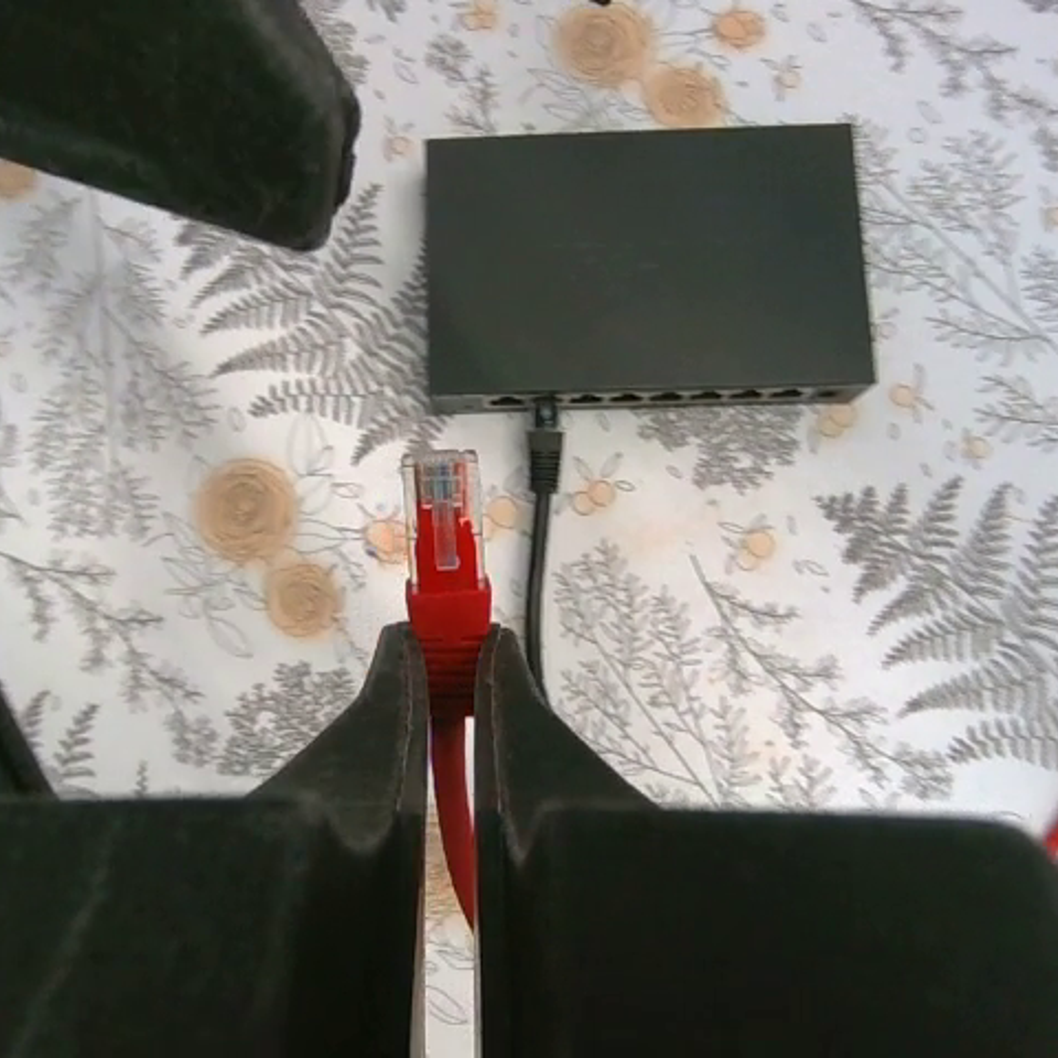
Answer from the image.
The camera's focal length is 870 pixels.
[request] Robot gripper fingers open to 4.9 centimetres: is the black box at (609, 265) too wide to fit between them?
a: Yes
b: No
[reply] a: Yes
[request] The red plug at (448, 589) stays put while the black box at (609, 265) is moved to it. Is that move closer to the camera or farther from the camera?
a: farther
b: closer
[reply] b: closer
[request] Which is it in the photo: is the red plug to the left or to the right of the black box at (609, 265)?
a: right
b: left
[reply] b: left
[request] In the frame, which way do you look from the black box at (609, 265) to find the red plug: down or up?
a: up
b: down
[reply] b: down
